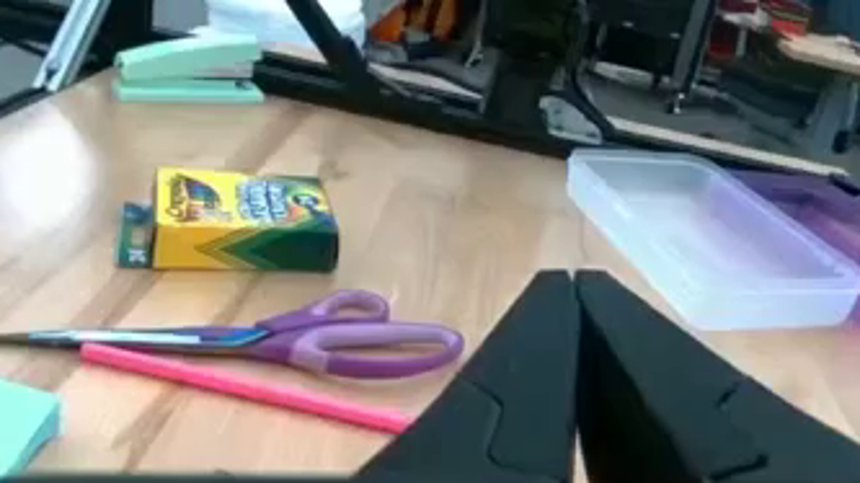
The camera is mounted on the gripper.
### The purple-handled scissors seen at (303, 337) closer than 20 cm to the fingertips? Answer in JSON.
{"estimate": false}

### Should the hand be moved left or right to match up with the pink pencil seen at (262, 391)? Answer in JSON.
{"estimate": "left"}

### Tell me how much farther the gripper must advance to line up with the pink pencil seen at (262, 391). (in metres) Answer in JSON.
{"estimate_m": 0.207}

